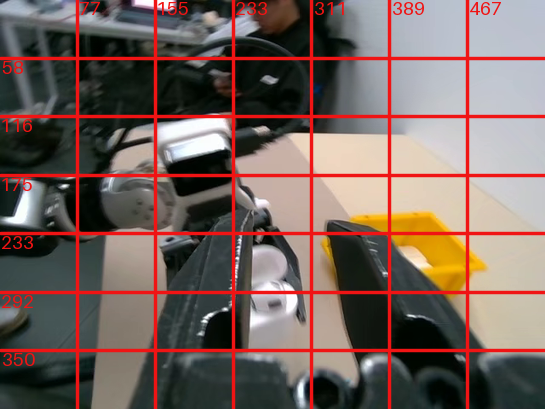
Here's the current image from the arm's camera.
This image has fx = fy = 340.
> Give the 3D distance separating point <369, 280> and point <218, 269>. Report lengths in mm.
31 millimetres
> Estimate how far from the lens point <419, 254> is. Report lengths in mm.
477 millimetres
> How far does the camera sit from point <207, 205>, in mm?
233 millimetres
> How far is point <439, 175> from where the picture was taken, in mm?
768 millimetres
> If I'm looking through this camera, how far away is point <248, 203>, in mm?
240 millimetres
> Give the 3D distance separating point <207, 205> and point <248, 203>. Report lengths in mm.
29 millimetres
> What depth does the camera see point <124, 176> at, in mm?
312 millimetres
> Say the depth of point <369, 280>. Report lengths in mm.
69 millimetres
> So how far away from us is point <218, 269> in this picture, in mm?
64 millimetres
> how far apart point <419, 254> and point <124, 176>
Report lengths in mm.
397 millimetres
